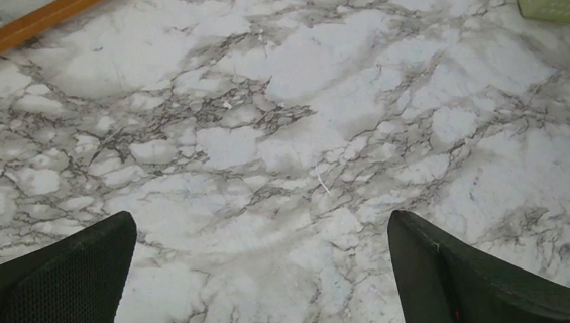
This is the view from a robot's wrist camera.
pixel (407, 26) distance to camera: 53 centimetres.
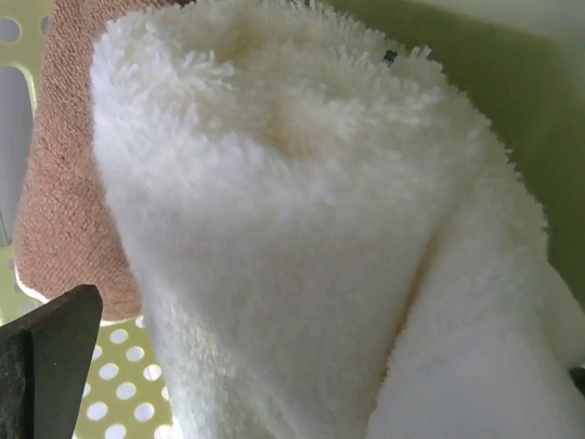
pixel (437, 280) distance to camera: 7 centimetres.
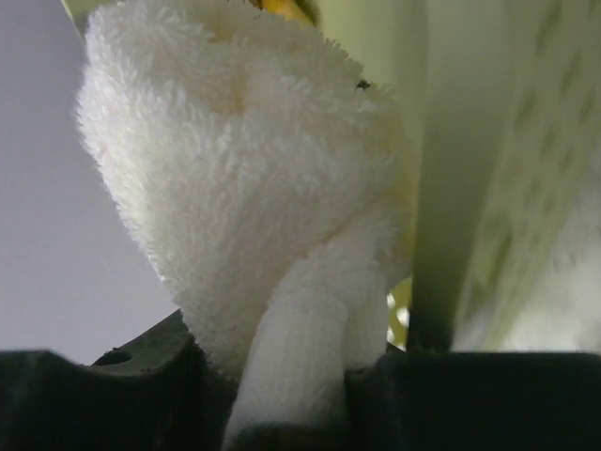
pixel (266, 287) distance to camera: 8 centimetres.
